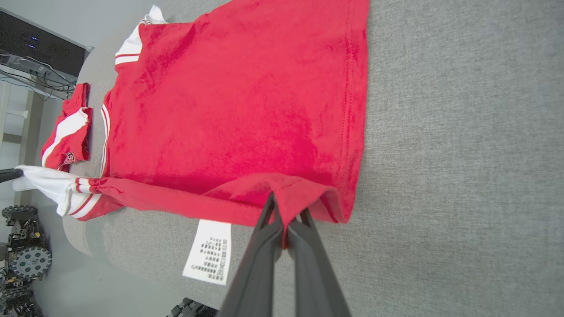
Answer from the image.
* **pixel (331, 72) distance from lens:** 0.178 m
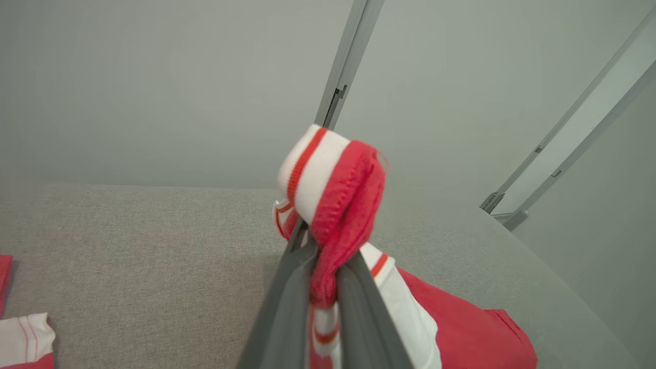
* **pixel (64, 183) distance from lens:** 0.308 m
